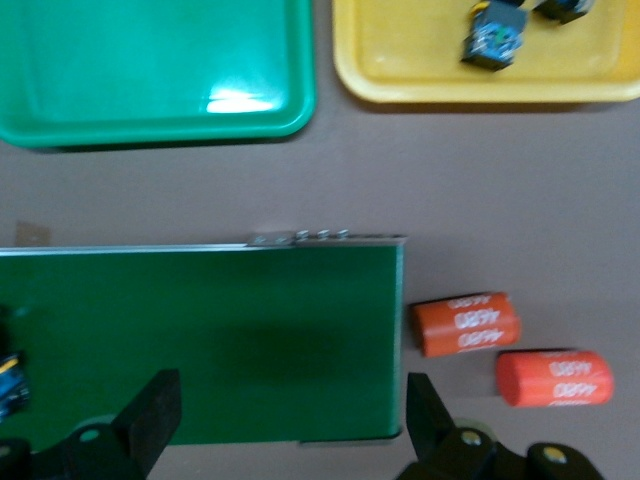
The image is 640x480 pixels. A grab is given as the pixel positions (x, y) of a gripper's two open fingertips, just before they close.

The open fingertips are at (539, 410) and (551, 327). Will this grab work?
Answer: Yes

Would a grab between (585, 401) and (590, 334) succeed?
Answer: Yes

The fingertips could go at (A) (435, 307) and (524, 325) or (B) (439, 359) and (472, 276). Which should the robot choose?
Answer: B

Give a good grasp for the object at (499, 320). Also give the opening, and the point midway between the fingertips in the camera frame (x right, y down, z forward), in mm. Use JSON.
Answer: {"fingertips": [[452, 270], [464, 363]], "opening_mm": 89, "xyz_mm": [121, 68, 344]}

